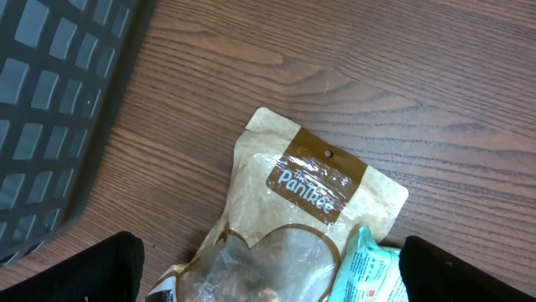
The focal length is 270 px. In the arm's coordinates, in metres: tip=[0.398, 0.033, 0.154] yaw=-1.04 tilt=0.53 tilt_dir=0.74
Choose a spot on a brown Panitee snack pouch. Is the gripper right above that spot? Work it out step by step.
Brown Panitee snack pouch: at (307, 193)
Spot straight below the gripper: (286, 201)
Offset right in the image ≈ 0.018 m
Offset up in the image ≈ 0.007 m
Image right, in the arm's axes = (cos(yaw), sin(yaw)) = (cos(-1.04), sin(-1.04)) = (0.506, -0.862)
Image up, in the arm's axes = (-sin(yaw), cos(yaw)) = (0.862, 0.506)
Move = offset right * image right + offset up * image up = 0.018 * (0.506, -0.862) + 0.007 * (0.862, 0.506) = (0.015, -0.012) m
New position = tip + move = (0.398, 0.033) + (0.015, -0.012) = (0.413, 0.021) m
Length of the move = sqrt(0.015^2 + (-0.012)^2) = 0.019 m
Lined up (within 0.02 m)? 0.019 < 0.02, so yes
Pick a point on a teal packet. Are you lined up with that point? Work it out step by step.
Teal packet: at (369, 282)
Spot straight below the gripper: (286, 201)
Offset right in the image ≈ 0.065 m
Offset up in the image ≈ -0.060 m
Image right, in the arm's axes = (cos(yaw), sin(yaw)) = (cos(-1.04), sin(-1.04)) = (0.506, -0.862)
Image up, in the arm's axes = (-sin(yaw), cos(yaw)) = (0.862, 0.506)
Move = offset right * image right + offset up * image up = 0.065 * (0.506, -0.862) + (-0.060) * (0.862, 0.506) = (-0.019, -0.086) m
New position = tip + move = (0.398, 0.033) + (-0.019, -0.086) = (0.379, -0.053) m
Length of the move = sqrt((-0.019)^2 + (-0.086)^2) = 0.088 m
Lined up (within 0.02 m)? 0.088 >= 0.02, so no
